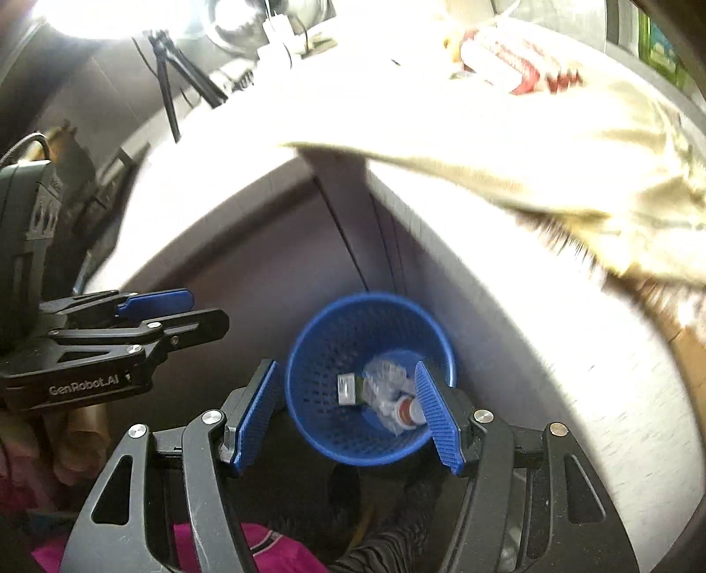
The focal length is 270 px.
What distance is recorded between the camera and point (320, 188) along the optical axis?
0.838ft

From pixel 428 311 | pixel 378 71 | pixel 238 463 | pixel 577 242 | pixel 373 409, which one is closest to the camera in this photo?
pixel 238 463

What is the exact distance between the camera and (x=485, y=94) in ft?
0.528

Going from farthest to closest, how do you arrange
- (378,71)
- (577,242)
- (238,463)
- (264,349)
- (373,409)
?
(373,409) > (264,349) > (378,71) > (577,242) > (238,463)

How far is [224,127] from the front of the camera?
0.233 meters

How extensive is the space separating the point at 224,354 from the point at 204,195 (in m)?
0.264

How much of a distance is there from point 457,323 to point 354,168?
19.5cm

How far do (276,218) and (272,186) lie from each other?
0.057 m

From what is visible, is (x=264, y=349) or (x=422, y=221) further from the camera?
(x=264, y=349)

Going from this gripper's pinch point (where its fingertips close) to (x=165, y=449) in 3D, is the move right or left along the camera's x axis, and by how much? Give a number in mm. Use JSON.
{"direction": "left", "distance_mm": 56}

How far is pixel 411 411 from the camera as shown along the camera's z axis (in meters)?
0.468

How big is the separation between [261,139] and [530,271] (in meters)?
0.226

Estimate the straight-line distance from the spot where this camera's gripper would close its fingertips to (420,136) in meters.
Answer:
0.140

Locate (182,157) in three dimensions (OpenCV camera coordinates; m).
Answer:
(-0.219, -0.180, 0.278)

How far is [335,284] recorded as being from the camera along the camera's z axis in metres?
0.415

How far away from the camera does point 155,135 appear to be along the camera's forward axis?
40.5cm

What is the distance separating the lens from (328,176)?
247mm

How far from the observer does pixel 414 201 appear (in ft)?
0.486

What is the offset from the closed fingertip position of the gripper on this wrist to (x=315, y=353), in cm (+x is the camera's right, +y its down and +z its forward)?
(-5.5, 6.5, 31.7)

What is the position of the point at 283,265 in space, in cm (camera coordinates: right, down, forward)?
(-7.9, -3.4, 32.4)

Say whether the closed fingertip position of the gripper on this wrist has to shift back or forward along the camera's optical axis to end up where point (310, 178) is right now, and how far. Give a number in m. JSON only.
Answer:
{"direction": "forward", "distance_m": 0.094}

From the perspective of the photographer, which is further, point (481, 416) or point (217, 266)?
point (217, 266)

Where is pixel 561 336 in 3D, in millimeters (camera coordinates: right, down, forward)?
(98, 20, 95)

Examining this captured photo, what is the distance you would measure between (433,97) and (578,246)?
16.0 cm

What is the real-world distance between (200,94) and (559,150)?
0.410m

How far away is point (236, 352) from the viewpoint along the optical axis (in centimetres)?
40.6
